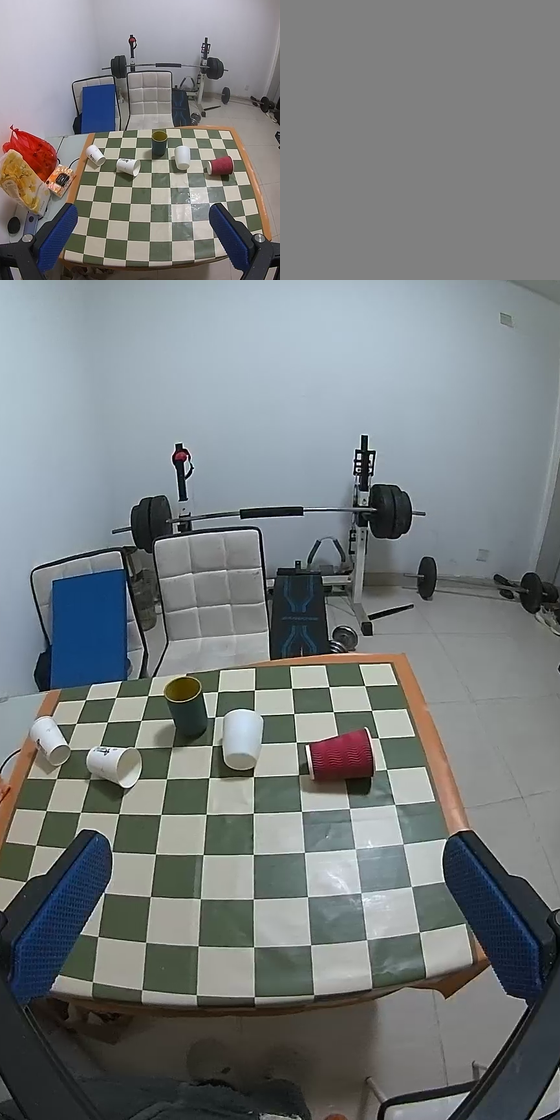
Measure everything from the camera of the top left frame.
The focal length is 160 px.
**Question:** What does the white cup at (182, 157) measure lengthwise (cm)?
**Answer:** close to 10.8 centimetres

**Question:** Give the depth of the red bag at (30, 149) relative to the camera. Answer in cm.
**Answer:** Close to 60.7 centimetres.

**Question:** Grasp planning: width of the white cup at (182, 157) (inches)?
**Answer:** Around 2.8 inches across.

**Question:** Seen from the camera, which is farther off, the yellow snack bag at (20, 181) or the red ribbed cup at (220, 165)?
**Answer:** It would be the red ribbed cup.

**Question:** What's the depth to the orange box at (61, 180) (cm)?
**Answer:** Maybe 63.2 centimetres.

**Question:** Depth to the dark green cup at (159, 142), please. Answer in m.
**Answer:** That's 0.686 metres.

